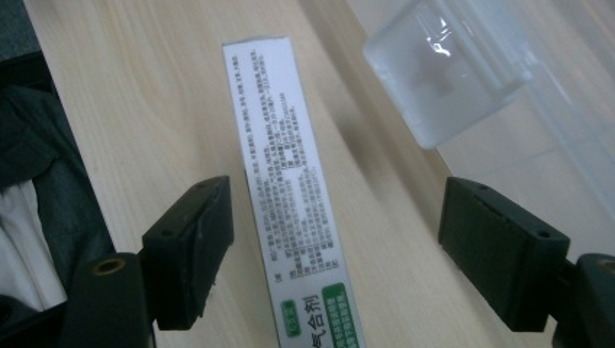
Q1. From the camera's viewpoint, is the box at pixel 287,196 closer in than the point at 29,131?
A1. Yep.

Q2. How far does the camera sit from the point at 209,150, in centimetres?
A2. 20.8 cm.

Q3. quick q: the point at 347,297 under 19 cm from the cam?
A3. Yep.

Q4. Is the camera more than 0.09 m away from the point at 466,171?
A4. Yep.

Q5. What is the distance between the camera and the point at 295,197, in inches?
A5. 4.4 in.

